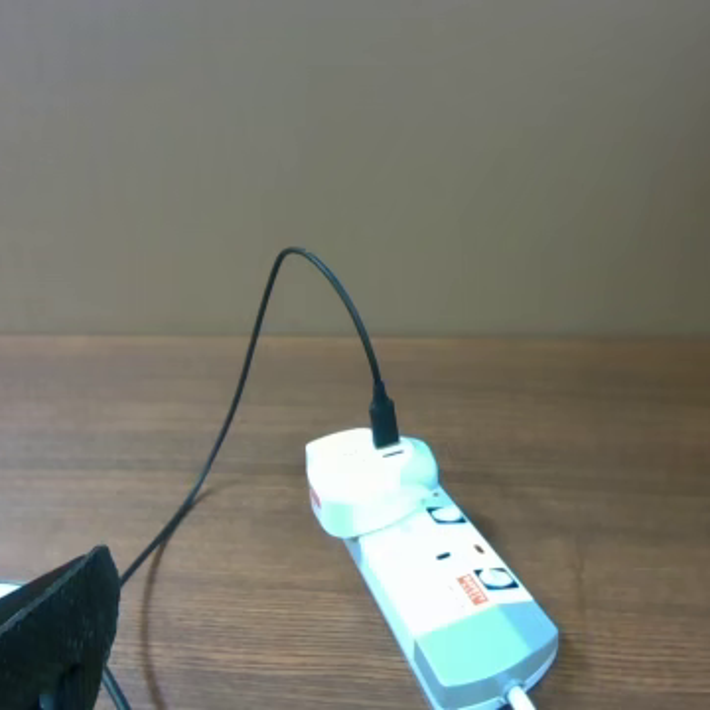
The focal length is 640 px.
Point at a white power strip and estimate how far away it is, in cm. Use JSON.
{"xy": [474, 630], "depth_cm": 28.7}
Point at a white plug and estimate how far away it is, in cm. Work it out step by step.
Pixel: (373, 484)
Endpoints: (311, 496), (433, 456)
Apparent span = √((433 − 311)² + (496 − 456)²) = 128 px
Physical span ≈ 7.0 cm
Depth = focal length × physical span / apparent span = 640 × 7.0 / 128 = 35.0 cm
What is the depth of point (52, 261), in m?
0.642
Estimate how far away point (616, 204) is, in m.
0.590
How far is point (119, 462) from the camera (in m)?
0.457
